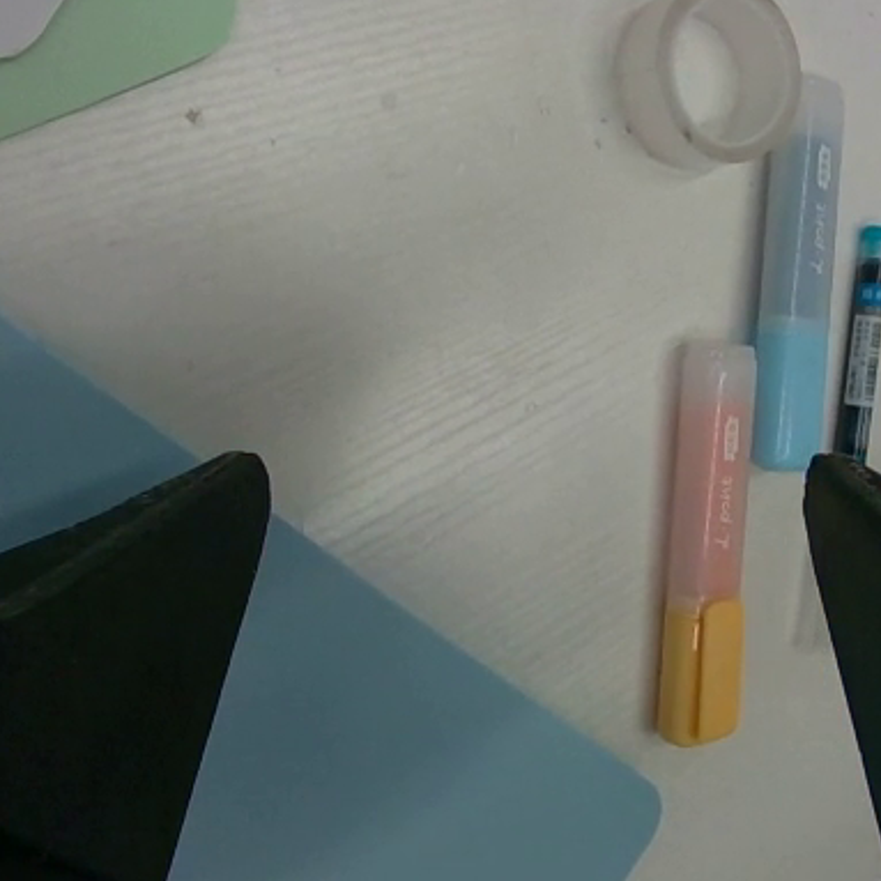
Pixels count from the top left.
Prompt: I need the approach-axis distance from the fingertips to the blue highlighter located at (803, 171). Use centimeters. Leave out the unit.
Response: 13.1

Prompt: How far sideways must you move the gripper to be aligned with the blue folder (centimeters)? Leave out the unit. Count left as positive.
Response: 3.8

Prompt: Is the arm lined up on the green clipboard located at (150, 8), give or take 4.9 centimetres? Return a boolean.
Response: false

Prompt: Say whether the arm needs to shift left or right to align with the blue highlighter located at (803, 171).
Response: right

